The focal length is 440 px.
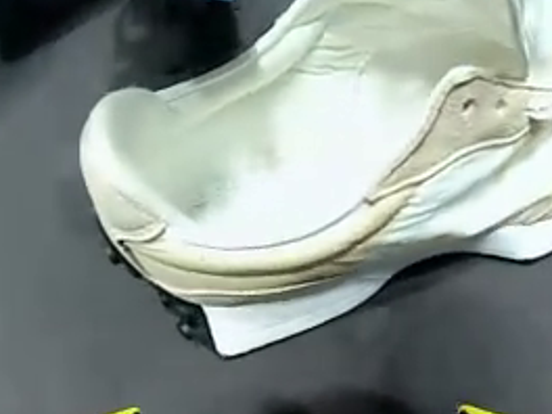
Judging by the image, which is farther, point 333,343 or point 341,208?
point 333,343

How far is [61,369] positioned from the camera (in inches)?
8.62

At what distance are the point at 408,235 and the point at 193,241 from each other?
6.8 centimetres

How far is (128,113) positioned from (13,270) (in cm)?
19.4

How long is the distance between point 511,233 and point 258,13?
239mm

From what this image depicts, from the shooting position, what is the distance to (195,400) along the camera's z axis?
195 mm

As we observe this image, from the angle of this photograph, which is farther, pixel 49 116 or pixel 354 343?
pixel 49 116

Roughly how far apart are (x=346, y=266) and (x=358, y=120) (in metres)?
0.066

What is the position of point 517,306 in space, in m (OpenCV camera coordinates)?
(0.112, 0.044, 0.180)

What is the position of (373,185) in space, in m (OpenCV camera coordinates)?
(0.027, -0.006, 0.120)

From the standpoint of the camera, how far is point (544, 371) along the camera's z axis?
0.163 metres

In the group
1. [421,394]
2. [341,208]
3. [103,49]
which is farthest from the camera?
[103,49]

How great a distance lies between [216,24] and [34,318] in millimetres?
244

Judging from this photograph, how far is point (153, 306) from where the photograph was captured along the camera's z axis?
0.731 feet

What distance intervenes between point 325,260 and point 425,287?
0.082 m

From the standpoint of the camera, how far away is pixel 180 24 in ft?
1.082

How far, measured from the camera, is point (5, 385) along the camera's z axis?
223mm

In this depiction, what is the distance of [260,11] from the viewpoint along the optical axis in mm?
313

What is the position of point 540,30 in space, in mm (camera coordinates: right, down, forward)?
(77, -55, 108)

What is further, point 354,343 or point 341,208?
point 354,343

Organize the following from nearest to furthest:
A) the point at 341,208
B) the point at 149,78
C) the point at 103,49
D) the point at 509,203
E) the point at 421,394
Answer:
the point at 341,208 < the point at 509,203 < the point at 421,394 < the point at 149,78 < the point at 103,49

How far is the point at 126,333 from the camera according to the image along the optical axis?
8.65 inches

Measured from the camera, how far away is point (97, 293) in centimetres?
23.5
